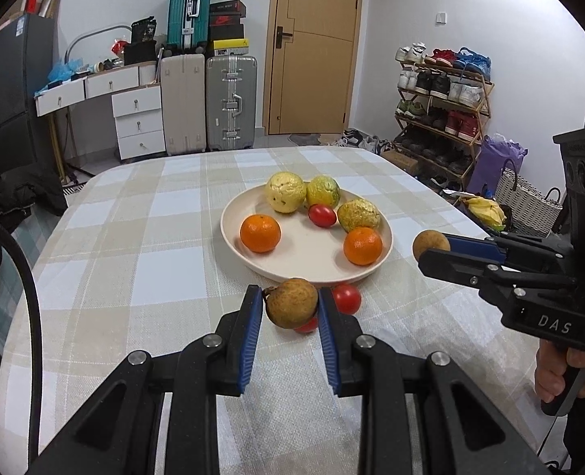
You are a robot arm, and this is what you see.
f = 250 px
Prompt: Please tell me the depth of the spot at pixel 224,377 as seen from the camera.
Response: Approximately 2.6 inches.

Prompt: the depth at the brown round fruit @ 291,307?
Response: Approximately 4.4 inches.

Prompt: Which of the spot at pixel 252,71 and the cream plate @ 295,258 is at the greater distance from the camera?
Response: The spot at pixel 252,71.

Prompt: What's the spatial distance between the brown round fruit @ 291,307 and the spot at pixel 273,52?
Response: Approximately 93.6 inches.

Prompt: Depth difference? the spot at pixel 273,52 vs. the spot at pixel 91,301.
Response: Approximately 62.7 inches.

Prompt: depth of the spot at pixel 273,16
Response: Approximately 60.6 inches.

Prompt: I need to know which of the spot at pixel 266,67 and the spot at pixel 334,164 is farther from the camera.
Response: The spot at pixel 266,67.

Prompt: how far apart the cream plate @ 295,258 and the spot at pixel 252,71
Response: Approximately 64.0 inches.

